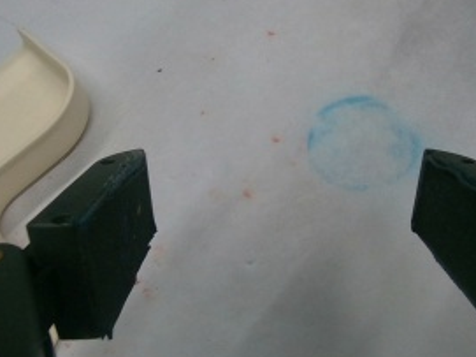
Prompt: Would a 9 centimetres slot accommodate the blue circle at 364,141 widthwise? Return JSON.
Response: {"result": true}

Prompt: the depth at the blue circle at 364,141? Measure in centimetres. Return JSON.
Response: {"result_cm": 16}

